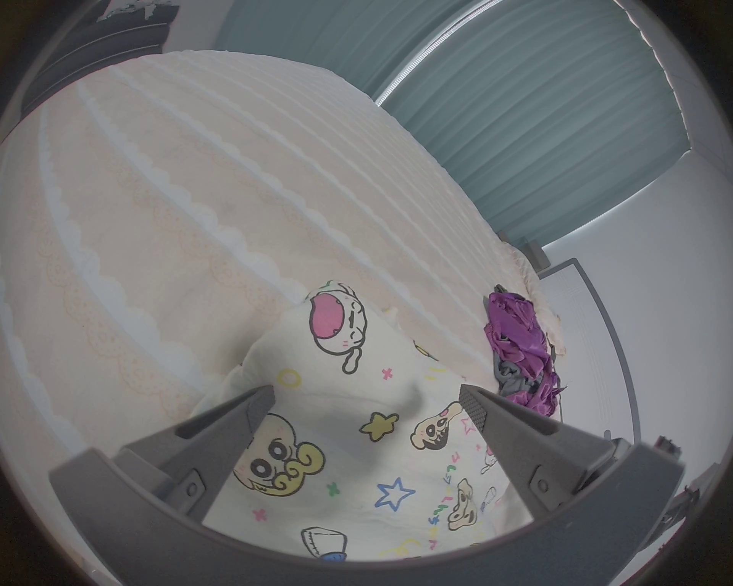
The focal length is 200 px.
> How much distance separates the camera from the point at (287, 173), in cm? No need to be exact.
~18 cm
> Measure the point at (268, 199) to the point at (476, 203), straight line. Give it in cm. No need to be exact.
~169 cm
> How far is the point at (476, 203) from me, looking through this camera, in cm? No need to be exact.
~137 cm
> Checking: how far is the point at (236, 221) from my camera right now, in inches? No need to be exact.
~5 in
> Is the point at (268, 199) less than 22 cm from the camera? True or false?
true
